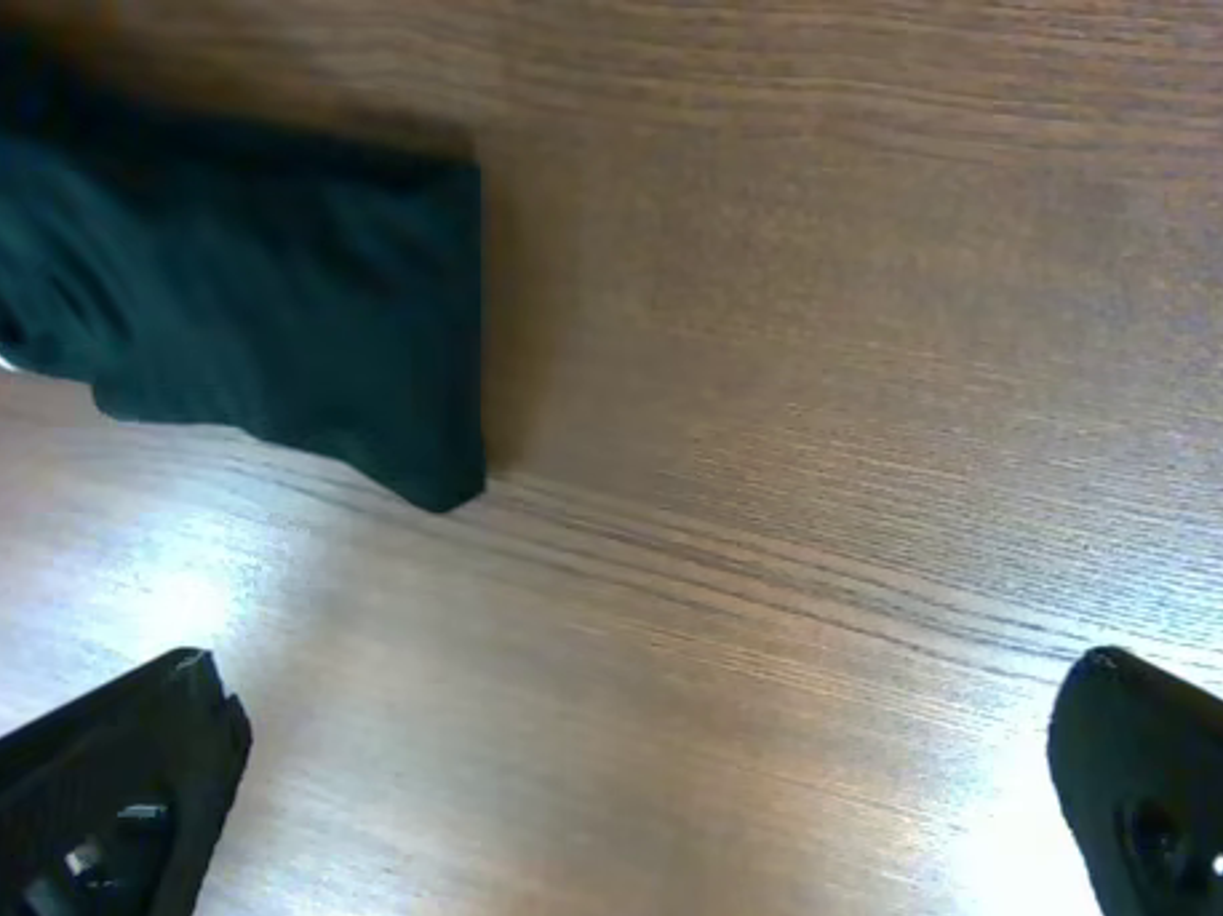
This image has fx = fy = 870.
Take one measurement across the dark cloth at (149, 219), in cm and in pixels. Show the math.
Real size ≈ 12.5 cm
Endpoints: (108, 412), (174, 109)
Size in the image = sqrt((174 - 108)^2 + (412 - 109)^2) = 310 px
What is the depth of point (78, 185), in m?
0.300
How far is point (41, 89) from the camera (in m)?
0.326
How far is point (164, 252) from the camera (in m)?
0.304
